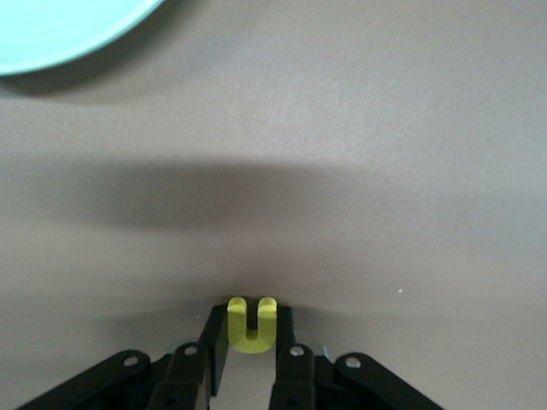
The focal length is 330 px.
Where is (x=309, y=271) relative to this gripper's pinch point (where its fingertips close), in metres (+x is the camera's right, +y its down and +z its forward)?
(0.027, -0.029, -0.005)

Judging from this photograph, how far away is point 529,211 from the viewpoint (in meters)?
0.16

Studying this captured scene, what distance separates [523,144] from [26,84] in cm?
22.7

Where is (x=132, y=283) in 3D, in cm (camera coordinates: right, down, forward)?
(-6.8, 3.7, 15.8)

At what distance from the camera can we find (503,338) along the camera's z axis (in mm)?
166

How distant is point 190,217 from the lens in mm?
154

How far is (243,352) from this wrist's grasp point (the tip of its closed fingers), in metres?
0.02

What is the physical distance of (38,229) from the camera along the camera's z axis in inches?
6.04

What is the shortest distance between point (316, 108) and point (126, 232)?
0.10m

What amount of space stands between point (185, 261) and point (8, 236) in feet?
0.28

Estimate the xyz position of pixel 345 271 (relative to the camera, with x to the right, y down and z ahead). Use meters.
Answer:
(0.034, 0.031, 0.159)

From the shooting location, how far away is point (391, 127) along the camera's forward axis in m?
0.15

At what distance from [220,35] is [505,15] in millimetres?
126

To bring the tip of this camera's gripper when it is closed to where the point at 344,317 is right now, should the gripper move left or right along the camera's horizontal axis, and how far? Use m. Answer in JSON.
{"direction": "right", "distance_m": 0.044}

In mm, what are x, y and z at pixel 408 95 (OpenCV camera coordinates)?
(60, -50, 148)

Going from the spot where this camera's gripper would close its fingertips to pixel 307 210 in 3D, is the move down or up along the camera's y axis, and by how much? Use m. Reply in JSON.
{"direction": "up", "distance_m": 0.058}

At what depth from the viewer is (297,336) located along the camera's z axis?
6.45 inches

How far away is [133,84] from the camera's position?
0.477ft

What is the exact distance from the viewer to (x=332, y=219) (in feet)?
0.51

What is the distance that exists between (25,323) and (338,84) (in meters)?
0.19

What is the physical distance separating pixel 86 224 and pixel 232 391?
109 mm

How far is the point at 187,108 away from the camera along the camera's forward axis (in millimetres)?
147
